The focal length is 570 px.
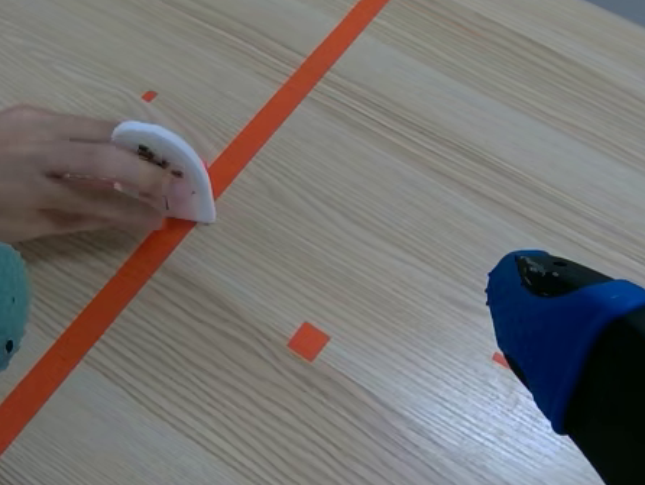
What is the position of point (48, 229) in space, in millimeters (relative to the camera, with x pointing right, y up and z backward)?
(-154, 7, -314)

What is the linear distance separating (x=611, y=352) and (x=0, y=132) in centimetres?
30.9

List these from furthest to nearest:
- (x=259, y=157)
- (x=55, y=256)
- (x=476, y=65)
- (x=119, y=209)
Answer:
(x=476, y=65) → (x=259, y=157) → (x=55, y=256) → (x=119, y=209)

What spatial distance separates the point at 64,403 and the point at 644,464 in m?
0.31

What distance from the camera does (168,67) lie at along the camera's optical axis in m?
0.42

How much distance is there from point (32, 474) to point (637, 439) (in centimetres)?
31.0

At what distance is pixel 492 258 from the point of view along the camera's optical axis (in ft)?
1.24

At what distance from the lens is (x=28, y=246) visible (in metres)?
0.35

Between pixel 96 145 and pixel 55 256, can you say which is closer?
pixel 96 145

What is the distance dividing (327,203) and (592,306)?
30.1cm

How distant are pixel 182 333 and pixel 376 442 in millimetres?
130

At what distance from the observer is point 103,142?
305mm

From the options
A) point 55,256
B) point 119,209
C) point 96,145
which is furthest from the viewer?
point 55,256

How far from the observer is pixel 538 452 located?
0.33 m

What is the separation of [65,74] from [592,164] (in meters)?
0.39

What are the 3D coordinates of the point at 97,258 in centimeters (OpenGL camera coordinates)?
(-14.2, -1.0, -35.3)

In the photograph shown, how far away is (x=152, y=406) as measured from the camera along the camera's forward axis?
317 millimetres

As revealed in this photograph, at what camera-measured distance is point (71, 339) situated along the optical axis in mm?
329

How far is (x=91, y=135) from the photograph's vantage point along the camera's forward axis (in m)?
0.31

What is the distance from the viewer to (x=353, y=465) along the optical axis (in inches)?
12.32

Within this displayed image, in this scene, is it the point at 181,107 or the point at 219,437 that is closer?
the point at 219,437

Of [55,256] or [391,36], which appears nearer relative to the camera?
[55,256]

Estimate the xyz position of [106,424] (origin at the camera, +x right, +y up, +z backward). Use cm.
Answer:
(-12.1, -10.2, -31.0)
